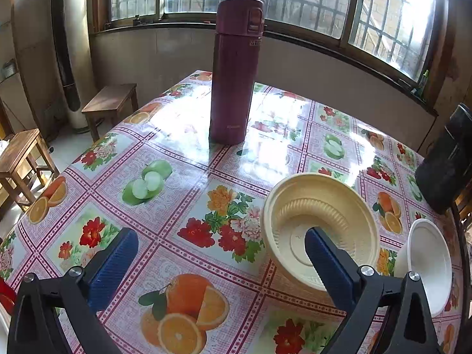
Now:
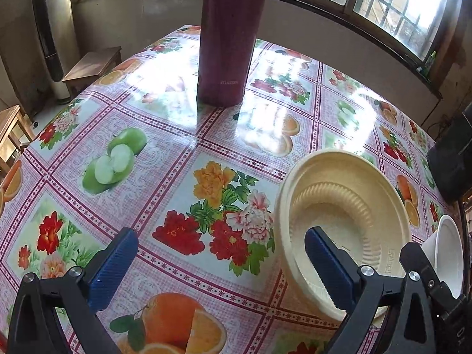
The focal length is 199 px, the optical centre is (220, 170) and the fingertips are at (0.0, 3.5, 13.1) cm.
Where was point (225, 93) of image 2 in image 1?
[231, 134]
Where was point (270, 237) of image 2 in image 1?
[262, 237]
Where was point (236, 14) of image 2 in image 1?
[239, 77]
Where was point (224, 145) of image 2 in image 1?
[229, 174]
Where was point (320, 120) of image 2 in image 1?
[307, 152]
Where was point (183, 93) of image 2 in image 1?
[198, 133]
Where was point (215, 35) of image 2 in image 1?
[222, 90]
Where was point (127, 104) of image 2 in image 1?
[155, 141]
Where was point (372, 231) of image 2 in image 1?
[348, 236]
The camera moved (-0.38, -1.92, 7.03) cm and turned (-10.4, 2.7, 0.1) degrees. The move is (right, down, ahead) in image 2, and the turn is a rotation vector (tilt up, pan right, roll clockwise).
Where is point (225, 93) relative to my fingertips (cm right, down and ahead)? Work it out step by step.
Match in image 1: (231, 134)
Lens distortion: small
Without the rotation = (231, 134) rotated by (10.4, -2.7, -0.1) degrees = (222, 95)
Parallax in x = 222 - 225 = -3 px, too small to triangulate
Depth by eye ≈ 22.1 cm
Right of the camera ≈ 0.6 cm
Down from the camera ≈ -9.1 cm
From the fingertips = (right, down, depth) - fingertips = (0.6, -9.1, 22.1) - (0.0, 3.5, 13.1) = (0.6, -12.6, 9.0) cm
Would closing now pinch that exact spot? no
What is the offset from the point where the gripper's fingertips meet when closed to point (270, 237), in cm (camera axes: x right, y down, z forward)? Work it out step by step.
Match in image 1: (262, 237)
Lens distortion: small
Without the rotation = (262, 237) rotated by (10.4, -2.7, -0.1) degrees = (251, 198)
Parallax in y = 198 - 237 = -39 px
Pixels from centre = 198 - 170 = 28 px
Depth = (focal length * move down - pixels from centre * move ahead) / parallax = (199 * (-1.92) - 28 * 7.03) / (-39) = (-382.08 - 196.84) / (-39) = -578.92 / (-39) = 14.8 cm
Right of the camera ≈ 3.9 cm
Down from the camera ≈ 5.3 cm
From the fingertips = (right, down, depth) - fingertips = (3.9, 5.3, 14.8) - (0.0, 3.5, 13.1) = (3.9, 1.8, 1.7) cm
Would closing now pinch that exact spot? no
